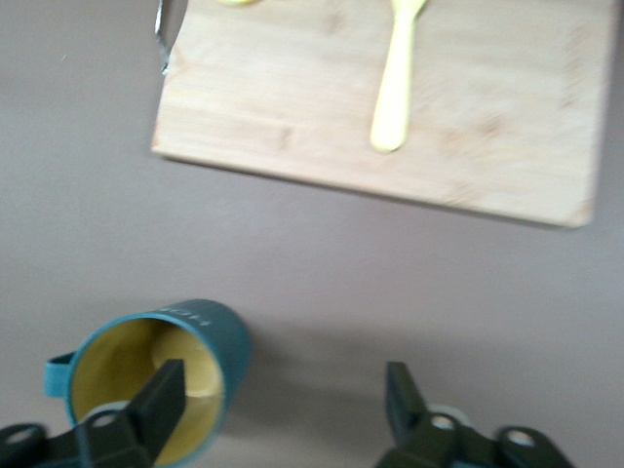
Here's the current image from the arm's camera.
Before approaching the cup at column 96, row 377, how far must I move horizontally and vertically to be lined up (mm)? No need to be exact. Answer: Just 118mm left and 31mm down.
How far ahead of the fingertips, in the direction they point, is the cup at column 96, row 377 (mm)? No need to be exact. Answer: That'd be 56mm.
